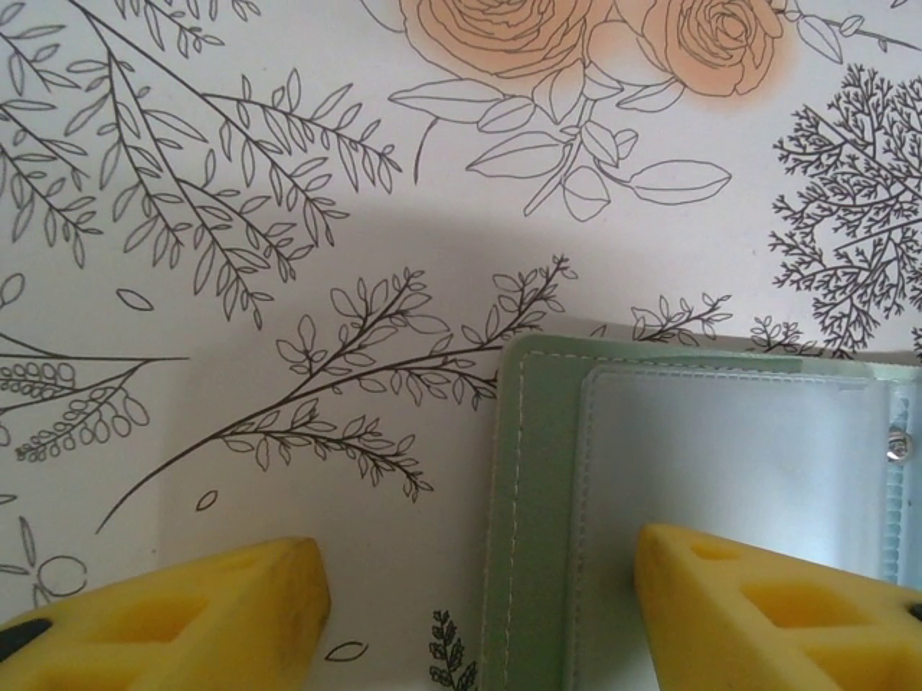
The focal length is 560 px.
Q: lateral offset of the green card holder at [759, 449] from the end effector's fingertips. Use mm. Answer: right 53
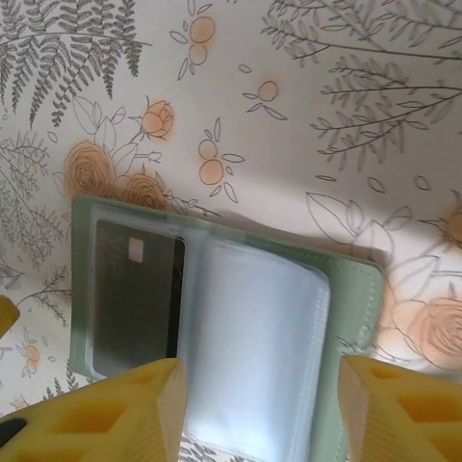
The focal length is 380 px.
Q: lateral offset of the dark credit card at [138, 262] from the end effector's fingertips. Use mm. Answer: left 57
